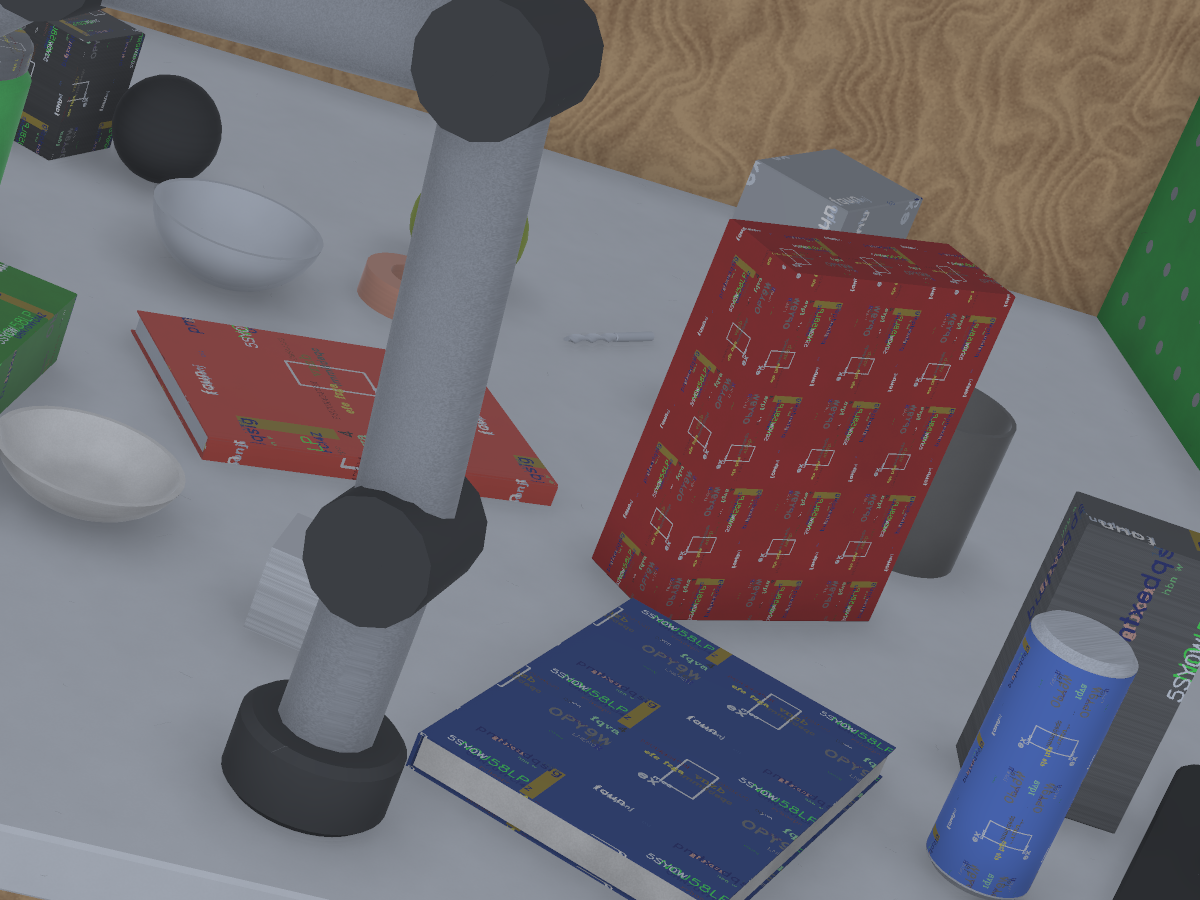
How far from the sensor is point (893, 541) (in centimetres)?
162.5

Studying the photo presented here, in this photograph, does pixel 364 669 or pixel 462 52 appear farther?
pixel 364 669

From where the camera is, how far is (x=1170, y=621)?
1478mm

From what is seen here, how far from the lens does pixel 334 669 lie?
124.0 cm

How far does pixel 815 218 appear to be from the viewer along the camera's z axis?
1.73m

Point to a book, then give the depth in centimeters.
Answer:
(653, 760), 138.2 centimeters

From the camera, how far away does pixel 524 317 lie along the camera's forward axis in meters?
1.87

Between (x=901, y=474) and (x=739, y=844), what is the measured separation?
12.59 inches

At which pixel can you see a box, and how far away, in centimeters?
(800, 424), 153.7 centimeters

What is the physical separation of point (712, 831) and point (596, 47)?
1.215 feet

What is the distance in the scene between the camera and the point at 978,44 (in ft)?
7.19

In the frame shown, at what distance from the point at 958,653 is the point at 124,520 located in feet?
1.60

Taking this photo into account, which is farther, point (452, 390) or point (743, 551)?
point (743, 551)

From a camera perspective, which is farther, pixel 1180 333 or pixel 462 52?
pixel 1180 333

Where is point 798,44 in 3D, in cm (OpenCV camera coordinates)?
(14.3, -29.2, 217.4)

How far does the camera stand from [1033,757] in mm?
1383

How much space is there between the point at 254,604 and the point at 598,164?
868 mm

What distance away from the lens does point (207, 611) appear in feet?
4.58

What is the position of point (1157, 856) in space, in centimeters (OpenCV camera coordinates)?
(27.6, 20.2, 149.9)
